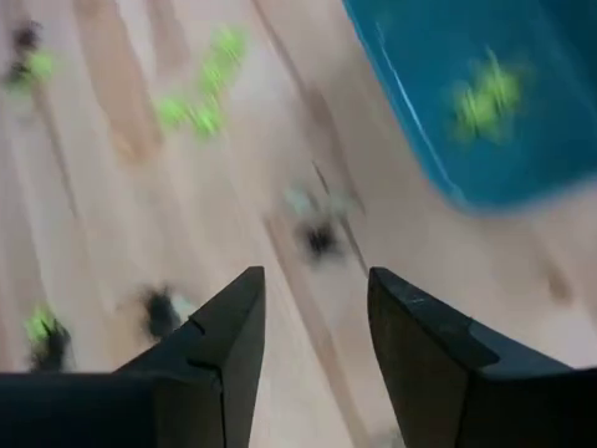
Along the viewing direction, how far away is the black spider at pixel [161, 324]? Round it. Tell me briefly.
Estimated at 26 cm.
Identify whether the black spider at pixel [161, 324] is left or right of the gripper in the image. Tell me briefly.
It's left for the black spider at pixel [161, 324].
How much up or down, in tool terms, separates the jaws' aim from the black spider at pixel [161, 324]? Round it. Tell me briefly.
Looks like 10 cm down.
